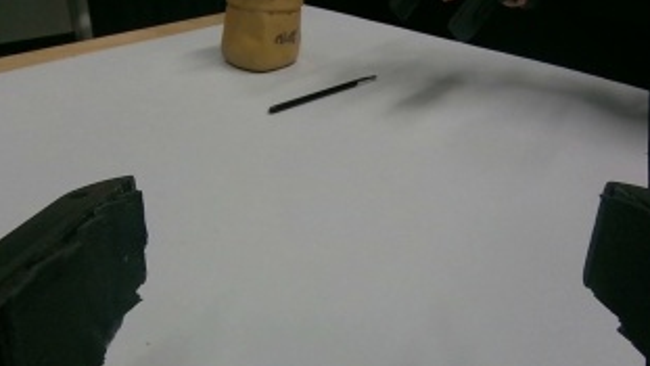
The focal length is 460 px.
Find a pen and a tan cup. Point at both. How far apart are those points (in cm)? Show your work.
Pen: at (360, 80), depth ≈ 46.4 cm
Tan cup: at (262, 17), depth ≈ 43.2 cm
Gap across the image ≈ 11.0 cm
Depth gap = 46.4 - 43.2 = 3.2 cm
Distance = √(gap across the image² + depth gap²) = √(11.0² + 3.2²) = 11.5 cm
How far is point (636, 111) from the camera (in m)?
0.48
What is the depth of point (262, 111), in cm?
38.2
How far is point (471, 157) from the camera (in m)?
0.35
